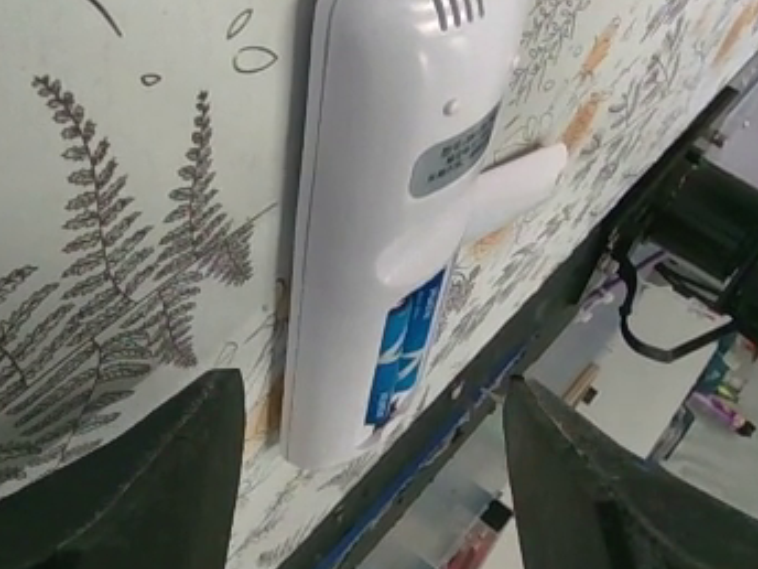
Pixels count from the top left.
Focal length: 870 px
Along the gripper's pointing direction, how far is the fingertip plane from the blue battery at (395, 325)? -> 1.2 in
Does the direction the gripper faces take it within 1.8 in of the blue battery at (395, 325)? True or false? -> True
